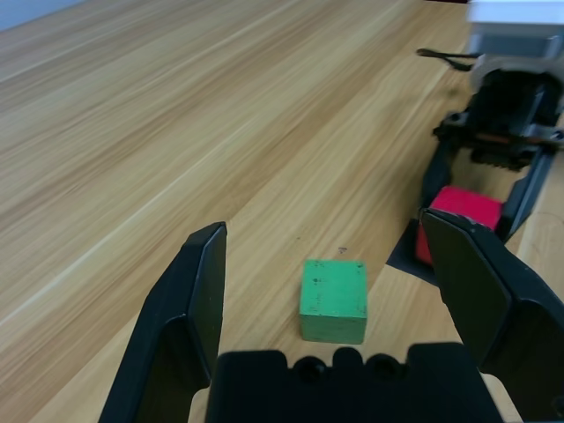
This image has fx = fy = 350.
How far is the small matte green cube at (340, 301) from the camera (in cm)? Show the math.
Actual size ≈ 4.1 cm
Edge pixels: (300, 301), (366, 301)
Size in pixels = 366 - 300 = 66 px
Depth = focal length × actual size / size in pixels = 350 × 4.1 / 66 = 21.7 cm
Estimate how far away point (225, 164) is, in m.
0.370
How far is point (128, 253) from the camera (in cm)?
30.0
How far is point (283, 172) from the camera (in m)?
0.358
